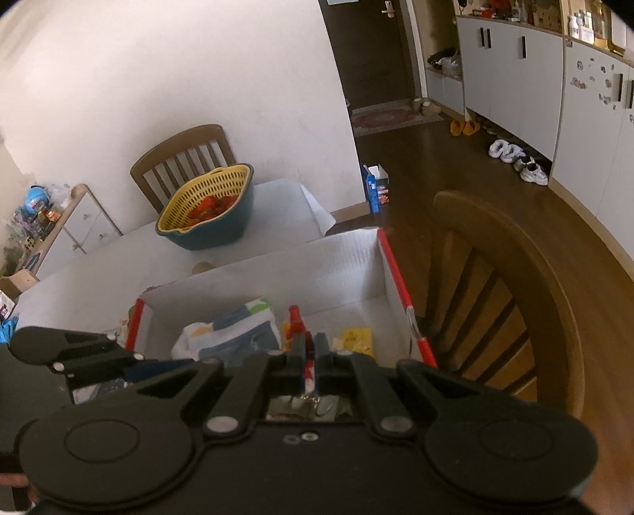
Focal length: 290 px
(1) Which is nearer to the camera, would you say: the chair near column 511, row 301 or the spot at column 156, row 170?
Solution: The chair near column 511, row 301, by the look of it.
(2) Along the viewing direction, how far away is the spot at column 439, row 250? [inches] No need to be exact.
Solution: Its depth is about 20 in.
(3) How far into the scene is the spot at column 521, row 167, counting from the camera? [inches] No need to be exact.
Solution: The depth is 57 in.
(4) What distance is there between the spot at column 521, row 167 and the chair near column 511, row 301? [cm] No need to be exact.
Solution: Estimated: 169 cm.
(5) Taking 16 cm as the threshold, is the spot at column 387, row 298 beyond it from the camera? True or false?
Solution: true
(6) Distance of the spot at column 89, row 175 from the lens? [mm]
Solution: The depth is 1096 mm.
